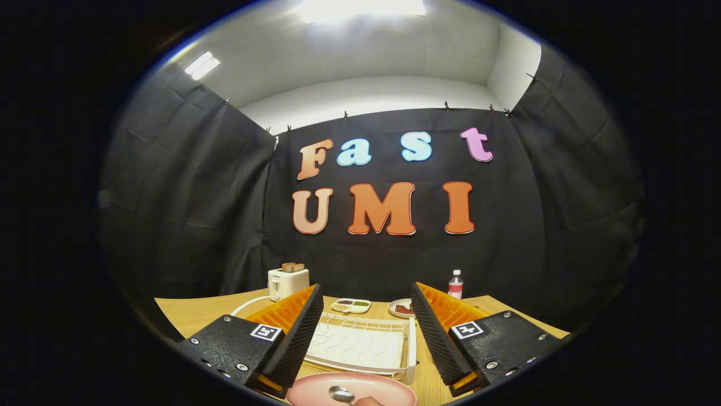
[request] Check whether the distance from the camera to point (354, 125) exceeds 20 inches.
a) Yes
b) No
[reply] a
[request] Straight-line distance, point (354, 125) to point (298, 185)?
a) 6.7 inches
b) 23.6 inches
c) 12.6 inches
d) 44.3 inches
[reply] b
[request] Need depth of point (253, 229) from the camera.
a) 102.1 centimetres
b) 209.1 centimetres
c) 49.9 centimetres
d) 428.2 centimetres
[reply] a
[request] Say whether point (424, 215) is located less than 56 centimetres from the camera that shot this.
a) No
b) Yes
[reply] a
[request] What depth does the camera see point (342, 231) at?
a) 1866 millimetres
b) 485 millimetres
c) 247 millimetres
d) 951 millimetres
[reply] d
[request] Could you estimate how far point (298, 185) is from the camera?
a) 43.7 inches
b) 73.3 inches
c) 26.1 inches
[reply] a
